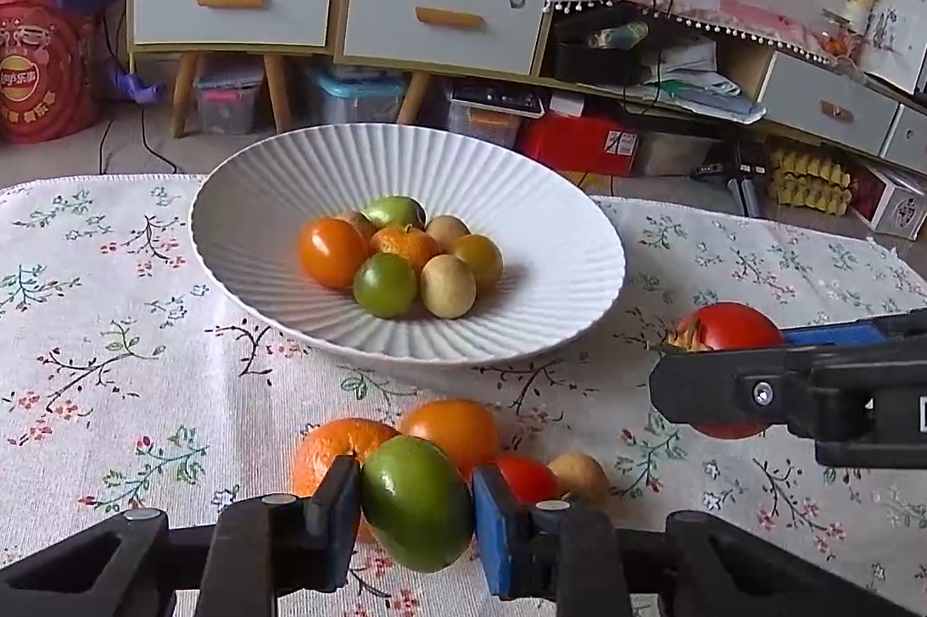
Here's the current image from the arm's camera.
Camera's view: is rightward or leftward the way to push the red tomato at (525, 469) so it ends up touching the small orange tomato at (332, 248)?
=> leftward
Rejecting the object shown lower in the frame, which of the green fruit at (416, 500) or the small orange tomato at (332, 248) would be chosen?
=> the small orange tomato
